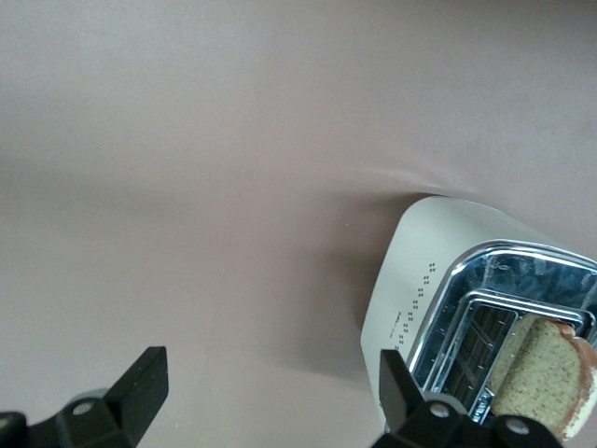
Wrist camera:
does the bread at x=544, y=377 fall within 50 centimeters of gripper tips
Yes
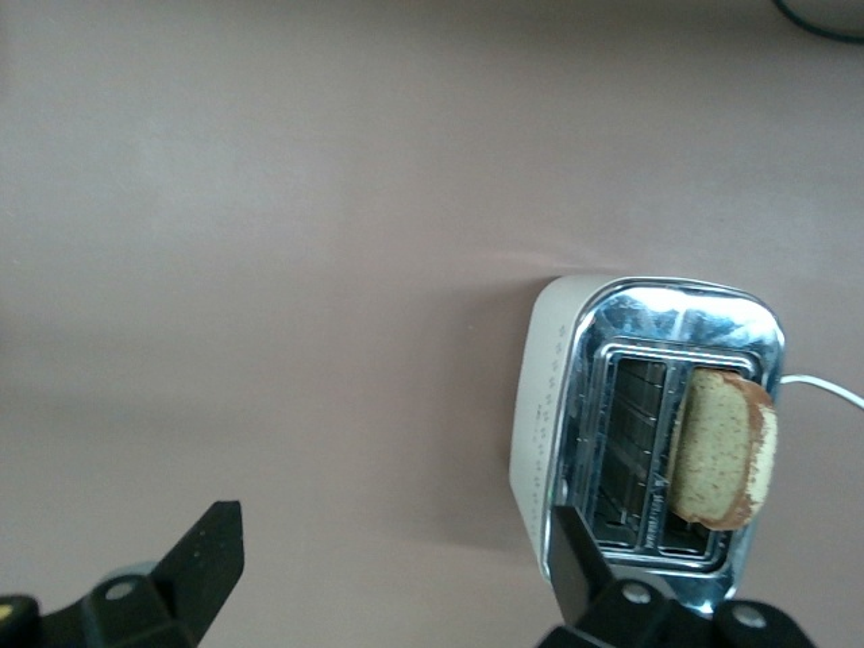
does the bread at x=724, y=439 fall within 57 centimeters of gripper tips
Yes
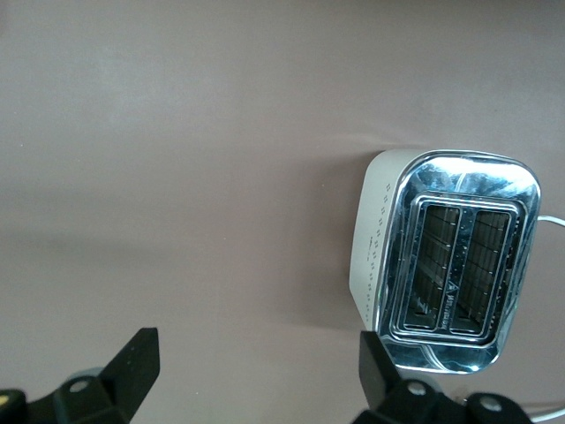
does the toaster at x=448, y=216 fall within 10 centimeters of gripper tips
No
